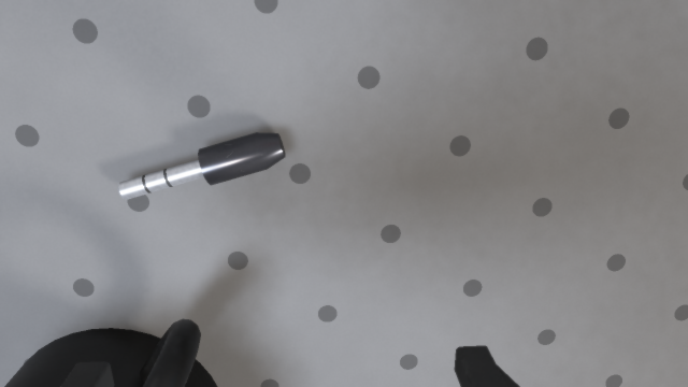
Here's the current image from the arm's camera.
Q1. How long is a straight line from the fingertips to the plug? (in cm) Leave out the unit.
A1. 7.3

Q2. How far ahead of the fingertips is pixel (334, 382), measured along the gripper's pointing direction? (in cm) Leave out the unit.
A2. 7.2

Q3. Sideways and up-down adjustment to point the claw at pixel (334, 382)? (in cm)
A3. 1.3 right and 6.7 down

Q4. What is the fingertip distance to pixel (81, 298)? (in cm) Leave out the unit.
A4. 11.1

